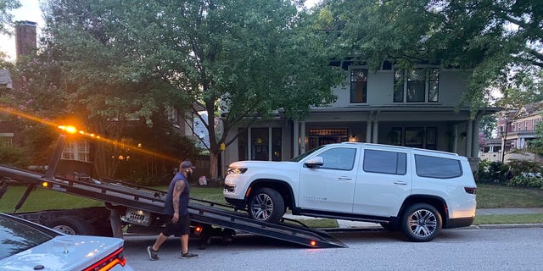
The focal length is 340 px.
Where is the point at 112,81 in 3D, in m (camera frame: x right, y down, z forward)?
(-5.61, -1.90, 12.08)

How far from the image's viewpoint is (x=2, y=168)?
17.8ft

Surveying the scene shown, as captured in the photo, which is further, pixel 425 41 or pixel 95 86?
pixel 425 41

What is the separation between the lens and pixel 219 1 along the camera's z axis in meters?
12.4

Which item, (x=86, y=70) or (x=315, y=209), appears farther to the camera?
(x=86, y=70)

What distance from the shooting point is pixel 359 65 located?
18406mm

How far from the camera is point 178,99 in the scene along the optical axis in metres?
13.2

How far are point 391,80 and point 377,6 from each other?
4.42m

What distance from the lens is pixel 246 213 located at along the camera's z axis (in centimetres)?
767

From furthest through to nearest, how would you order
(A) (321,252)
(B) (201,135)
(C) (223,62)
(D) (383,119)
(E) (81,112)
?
(B) (201,135) > (D) (383,119) > (E) (81,112) > (C) (223,62) > (A) (321,252)

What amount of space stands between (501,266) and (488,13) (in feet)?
40.5

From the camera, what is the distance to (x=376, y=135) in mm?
17797

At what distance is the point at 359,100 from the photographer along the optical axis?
18828 millimetres

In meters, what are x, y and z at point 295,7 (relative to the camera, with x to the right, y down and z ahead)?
(0.91, -4.86, 12.93)

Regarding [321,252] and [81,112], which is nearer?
[321,252]

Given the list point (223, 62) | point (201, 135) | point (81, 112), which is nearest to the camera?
point (223, 62)

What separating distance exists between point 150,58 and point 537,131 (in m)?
20.1

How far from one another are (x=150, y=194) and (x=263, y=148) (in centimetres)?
1262

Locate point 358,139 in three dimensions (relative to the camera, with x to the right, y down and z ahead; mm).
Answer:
(5094, 224, 20047)

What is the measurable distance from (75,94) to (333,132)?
43.8 feet

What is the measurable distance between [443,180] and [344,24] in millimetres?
12161

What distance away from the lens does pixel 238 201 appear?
7164 millimetres

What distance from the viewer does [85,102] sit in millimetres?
13344
